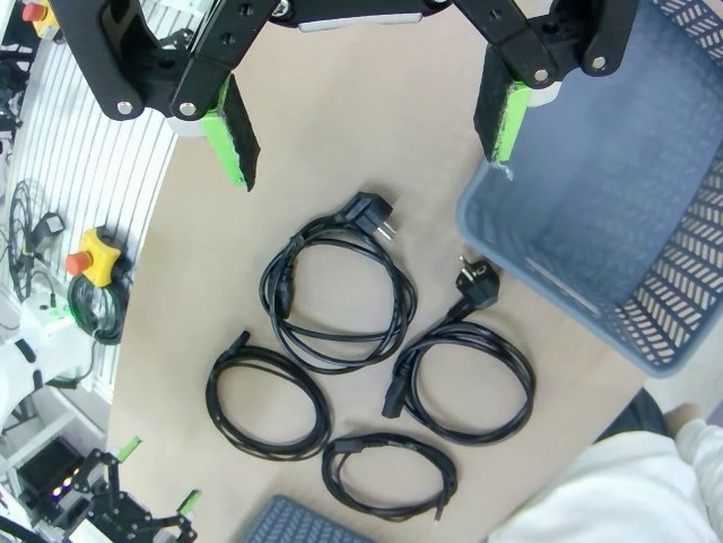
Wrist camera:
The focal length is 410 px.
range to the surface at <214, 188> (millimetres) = 424
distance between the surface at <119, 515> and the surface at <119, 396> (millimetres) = 281
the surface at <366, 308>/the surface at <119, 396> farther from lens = surface at <119, 396>
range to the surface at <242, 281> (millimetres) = 447
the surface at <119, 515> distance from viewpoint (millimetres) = 324
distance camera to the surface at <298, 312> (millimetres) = 441
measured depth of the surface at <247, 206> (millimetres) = 420
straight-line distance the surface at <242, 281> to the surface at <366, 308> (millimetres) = 143
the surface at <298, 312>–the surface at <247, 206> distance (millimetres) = 127
